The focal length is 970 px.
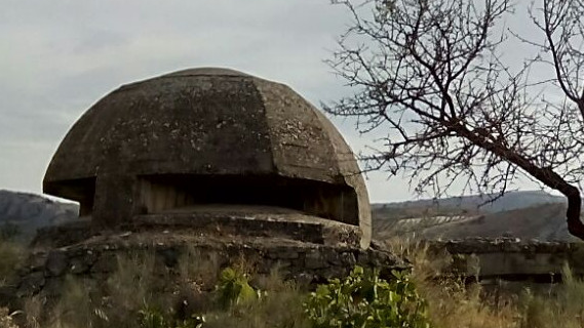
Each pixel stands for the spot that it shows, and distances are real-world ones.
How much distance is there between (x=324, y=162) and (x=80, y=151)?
10.5 ft

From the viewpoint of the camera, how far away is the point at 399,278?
974cm

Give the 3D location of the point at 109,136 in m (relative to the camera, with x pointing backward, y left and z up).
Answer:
(-12.58, 2.35, 0.35)

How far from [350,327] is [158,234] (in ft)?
11.6

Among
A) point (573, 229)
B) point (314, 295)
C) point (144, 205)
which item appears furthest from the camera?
point (144, 205)

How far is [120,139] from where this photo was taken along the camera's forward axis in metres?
12.5

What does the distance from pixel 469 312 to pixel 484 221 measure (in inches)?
1436

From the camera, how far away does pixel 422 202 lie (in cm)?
855

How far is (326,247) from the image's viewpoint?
35.6 ft

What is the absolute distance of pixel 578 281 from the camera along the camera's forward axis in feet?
46.5

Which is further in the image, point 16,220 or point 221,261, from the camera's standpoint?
point 16,220

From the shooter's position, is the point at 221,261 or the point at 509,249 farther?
the point at 509,249

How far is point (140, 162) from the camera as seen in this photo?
39.6ft

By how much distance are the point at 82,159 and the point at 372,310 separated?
550cm

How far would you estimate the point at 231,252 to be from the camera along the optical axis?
1057cm

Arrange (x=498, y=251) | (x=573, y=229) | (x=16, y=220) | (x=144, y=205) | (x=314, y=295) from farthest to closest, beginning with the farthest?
1. (x=16, y=220)
2. (x=498, y=251)
3. (x=144, y=205)
4. (x=314, y=295)
5. (x=573, y=229)

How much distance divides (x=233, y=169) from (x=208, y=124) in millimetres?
822

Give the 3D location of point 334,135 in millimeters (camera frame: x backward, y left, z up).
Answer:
(-13450, -587, 394)

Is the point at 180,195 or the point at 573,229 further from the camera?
the point at 180,195

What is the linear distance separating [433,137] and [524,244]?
7.88 m

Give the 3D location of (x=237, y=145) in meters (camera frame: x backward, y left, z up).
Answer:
(-12.15, 0.68, 0.24)

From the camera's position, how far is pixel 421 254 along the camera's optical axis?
12.6m

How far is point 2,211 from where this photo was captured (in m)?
48.5
